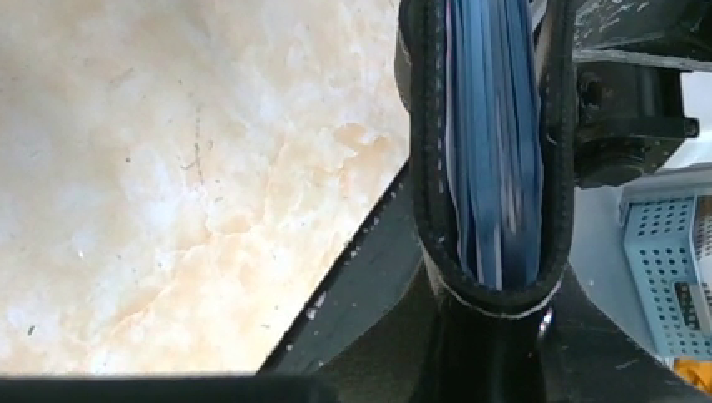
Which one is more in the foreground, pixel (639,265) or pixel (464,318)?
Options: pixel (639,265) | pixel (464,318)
pixel (464,318)
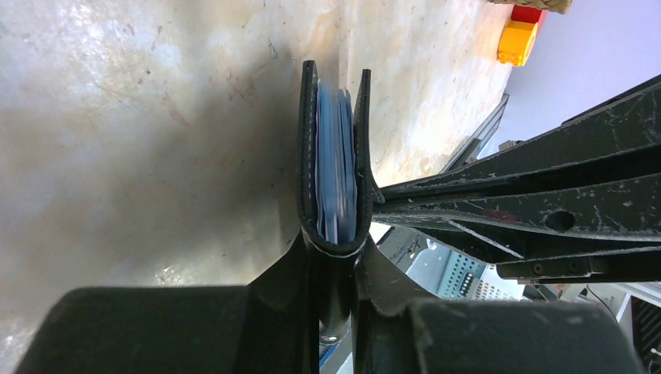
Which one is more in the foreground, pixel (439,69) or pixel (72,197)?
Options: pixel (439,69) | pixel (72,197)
pixel (72,197)
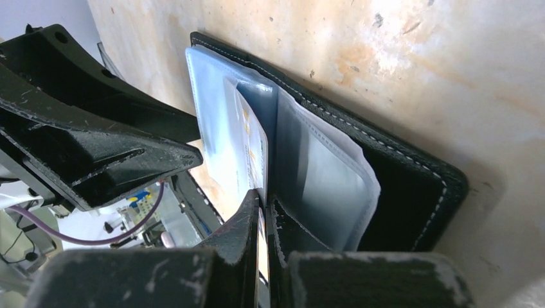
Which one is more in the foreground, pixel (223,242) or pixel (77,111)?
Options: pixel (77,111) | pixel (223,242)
pixel (223,242)
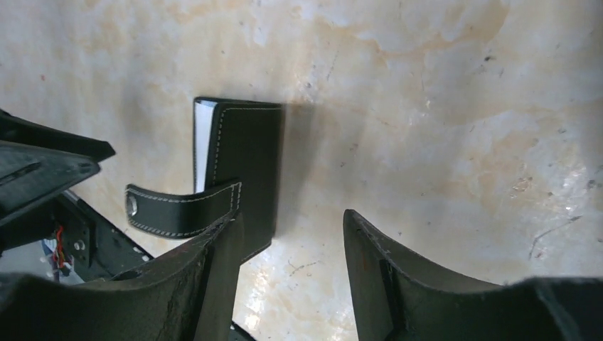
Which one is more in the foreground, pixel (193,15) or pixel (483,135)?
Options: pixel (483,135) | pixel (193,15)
pixel (483,135)
